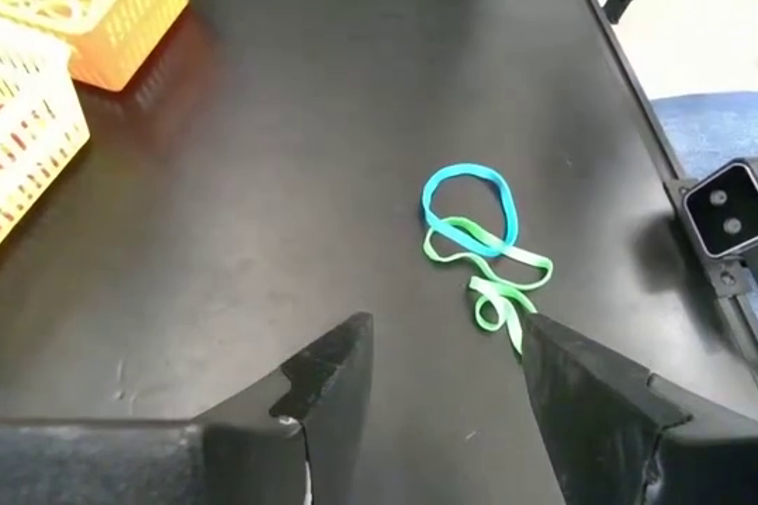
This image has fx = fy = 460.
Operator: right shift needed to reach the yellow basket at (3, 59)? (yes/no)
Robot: No.
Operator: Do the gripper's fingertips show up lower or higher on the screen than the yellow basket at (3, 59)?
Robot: Lower.
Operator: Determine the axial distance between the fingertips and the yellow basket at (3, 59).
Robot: About 0.150 metres.
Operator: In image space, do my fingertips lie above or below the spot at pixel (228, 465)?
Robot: Above.
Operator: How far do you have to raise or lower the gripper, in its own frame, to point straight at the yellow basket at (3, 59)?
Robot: Up 0.071 metres.
